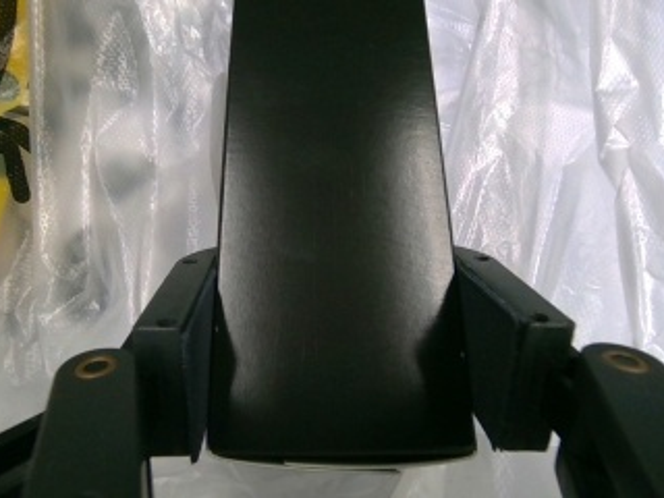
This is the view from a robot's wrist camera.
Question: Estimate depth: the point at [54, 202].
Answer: about 0.129m

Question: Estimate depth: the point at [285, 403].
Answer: about 0.082m

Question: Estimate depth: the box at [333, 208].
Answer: about 0.094m

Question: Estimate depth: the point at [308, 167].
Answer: about 0.096m

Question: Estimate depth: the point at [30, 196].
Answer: about 0.129m

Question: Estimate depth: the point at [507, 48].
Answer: about 0.170m

